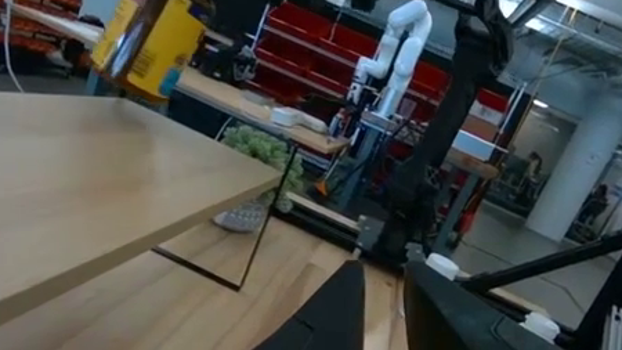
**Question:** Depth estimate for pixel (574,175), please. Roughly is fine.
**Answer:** approx. 4331 millimeters

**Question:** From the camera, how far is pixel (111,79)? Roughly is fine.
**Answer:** approx. 405 millimeters

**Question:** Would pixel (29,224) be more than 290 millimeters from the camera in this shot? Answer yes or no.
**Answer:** no

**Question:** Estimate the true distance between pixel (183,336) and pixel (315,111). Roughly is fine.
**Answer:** approx. 2405 millimeters

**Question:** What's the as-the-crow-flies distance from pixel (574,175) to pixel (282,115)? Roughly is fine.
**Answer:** approx. 3527 millimeters

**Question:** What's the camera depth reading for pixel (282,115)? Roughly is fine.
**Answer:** approx. 2218 millimeters

